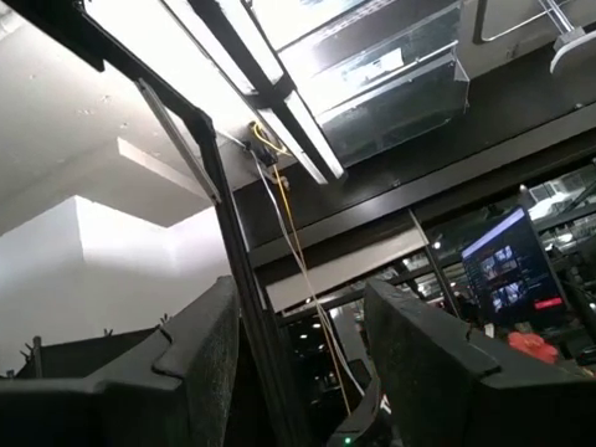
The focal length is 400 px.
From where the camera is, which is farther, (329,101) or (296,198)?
(296,198)

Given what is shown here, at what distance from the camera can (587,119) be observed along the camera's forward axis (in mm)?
3386

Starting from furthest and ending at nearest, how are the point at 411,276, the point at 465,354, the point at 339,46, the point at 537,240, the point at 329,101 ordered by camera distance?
the point at 411,276 → the point at 329,101 → the point at 339,46 → the point at 537,240 → the point at 465,354

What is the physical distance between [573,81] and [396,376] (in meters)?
4.266

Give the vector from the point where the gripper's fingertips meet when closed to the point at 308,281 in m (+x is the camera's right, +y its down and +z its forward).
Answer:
(0.088, 0.519, 3.658)

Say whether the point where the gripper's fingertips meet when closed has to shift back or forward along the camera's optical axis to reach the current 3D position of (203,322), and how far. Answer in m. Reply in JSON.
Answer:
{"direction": "back", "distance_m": 0.033}

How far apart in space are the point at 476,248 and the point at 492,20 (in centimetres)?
251.1

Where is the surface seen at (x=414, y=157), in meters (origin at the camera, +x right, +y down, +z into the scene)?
(1.033, -0.596, 3.689)

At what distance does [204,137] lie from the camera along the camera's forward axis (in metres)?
0.919

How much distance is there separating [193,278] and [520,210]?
2.742 m

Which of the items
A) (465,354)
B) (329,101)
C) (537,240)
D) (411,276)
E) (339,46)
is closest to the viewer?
(465,354)

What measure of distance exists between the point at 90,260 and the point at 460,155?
3220mm

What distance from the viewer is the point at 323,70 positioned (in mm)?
2456

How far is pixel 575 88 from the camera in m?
3.473

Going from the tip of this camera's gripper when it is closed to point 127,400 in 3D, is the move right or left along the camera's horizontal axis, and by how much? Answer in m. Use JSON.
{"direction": "left", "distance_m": 0.020}

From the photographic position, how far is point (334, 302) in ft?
12.316

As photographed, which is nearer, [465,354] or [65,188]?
[465,354]

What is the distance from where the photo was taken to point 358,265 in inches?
145.84

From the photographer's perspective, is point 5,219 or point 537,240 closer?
point 537,240

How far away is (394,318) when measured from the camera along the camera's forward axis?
8.7 centimetres

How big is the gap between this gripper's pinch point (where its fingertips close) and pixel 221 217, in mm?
789

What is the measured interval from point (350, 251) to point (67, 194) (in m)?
2.541

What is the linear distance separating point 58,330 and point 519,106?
4.231 m

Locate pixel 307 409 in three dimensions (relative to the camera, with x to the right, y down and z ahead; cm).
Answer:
(7.7, 166.9, 361.8)

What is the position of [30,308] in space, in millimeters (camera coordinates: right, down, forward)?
(-2197, 698, 3131)

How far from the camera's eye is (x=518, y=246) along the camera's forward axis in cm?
125.6

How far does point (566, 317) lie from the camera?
113.2 cm
